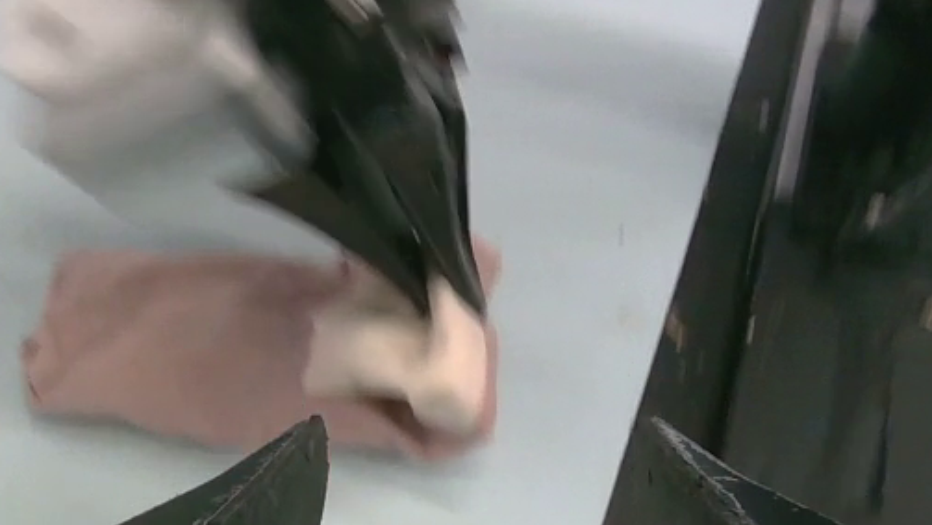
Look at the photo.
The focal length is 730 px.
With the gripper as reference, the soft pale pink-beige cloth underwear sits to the left.
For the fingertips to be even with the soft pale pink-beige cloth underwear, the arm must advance 9.8 centimetres.
